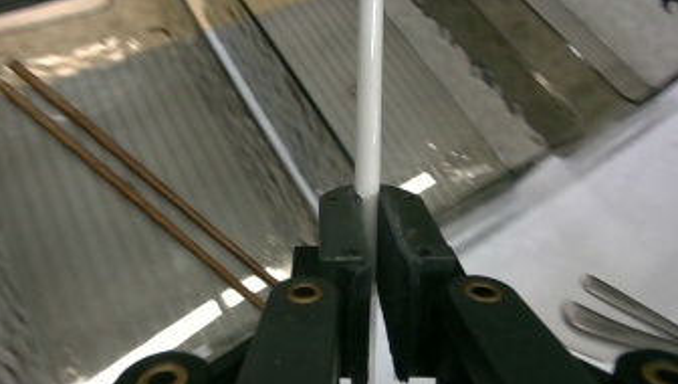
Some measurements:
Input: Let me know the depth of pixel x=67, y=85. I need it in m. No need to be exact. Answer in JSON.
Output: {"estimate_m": 0.31}
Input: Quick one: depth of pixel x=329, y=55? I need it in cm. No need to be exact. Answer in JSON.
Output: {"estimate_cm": 37}
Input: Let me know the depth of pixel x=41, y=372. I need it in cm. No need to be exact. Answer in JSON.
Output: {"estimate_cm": 23}
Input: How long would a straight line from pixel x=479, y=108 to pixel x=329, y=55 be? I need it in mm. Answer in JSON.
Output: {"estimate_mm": 132}
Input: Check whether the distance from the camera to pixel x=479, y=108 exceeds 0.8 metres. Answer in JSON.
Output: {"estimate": false}
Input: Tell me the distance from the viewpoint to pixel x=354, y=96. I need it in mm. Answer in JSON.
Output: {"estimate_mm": 351}
